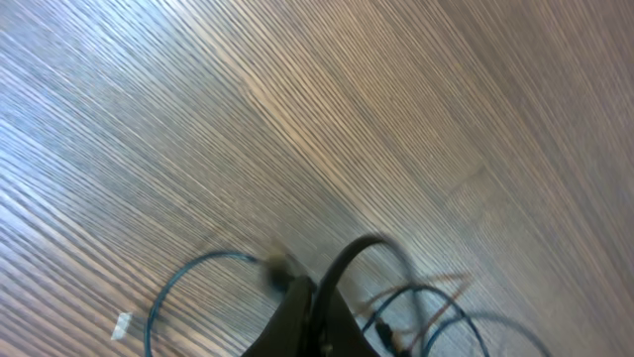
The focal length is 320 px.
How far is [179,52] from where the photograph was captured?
181mm

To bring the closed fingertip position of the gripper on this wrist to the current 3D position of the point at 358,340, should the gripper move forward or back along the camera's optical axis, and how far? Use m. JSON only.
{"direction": "back", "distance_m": 0.036}

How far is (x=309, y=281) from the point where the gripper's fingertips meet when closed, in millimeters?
145

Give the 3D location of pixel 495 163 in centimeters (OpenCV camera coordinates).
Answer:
(14.2, -1.3, 25.5)

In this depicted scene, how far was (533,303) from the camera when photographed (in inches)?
11.91

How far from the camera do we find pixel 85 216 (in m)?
0.19

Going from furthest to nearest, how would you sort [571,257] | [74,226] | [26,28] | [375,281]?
[571,257] → [375,281] → [74,226] → [26,28]

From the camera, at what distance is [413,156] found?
0.23 metres

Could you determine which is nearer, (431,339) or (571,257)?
(431,339)

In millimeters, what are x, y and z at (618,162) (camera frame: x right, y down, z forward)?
(275, -16, 291)

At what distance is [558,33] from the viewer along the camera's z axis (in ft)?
0.80

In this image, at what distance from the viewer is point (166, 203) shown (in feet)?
0.65

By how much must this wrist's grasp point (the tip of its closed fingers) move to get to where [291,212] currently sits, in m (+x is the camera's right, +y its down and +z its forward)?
(-0.017, -0.011, 0.124)

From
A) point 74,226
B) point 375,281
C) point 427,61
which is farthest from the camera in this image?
point 375,281

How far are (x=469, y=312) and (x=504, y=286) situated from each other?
4.1 centimetres

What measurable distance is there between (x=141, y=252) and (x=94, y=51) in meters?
0.12

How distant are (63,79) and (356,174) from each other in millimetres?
179

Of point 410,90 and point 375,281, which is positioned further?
point 375,281

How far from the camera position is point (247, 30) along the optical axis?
188 mm

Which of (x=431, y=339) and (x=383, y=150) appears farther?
(x=431, y=339)

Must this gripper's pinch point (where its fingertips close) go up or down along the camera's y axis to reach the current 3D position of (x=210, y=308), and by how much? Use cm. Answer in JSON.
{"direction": "down", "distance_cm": 5.5}

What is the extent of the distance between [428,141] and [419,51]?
63 mm

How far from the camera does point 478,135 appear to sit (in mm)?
245

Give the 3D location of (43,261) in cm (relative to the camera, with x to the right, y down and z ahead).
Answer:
(-16.1, 4.8, 18.7)

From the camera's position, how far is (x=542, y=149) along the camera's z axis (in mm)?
264

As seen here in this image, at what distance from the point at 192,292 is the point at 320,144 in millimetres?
131
